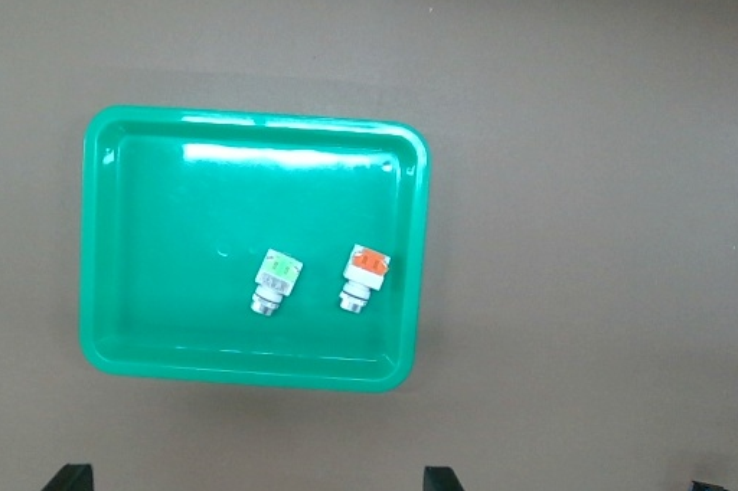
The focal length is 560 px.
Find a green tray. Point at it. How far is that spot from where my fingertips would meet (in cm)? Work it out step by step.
Where the fingertips would meet: pixel (260, 479), depth ~ 16.4 cm
Green tray: pixel (193, 190), depth ~ 56.5 cm
Ahead = object depth - fingertip depth = 56.5 - 16.4 = 40.1 cm
Right of the fingertips ~ -9.2 cm
Down from the fingertips ~ -14.1 cm
Distance = sqrt(ahead**2 + right**2 + down**2) = sqrt(40.1**2 + (-9.2)**2 + (-14.1)**2) = 43.5 cm
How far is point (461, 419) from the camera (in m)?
0.585
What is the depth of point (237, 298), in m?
0.575
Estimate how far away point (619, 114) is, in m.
0.550
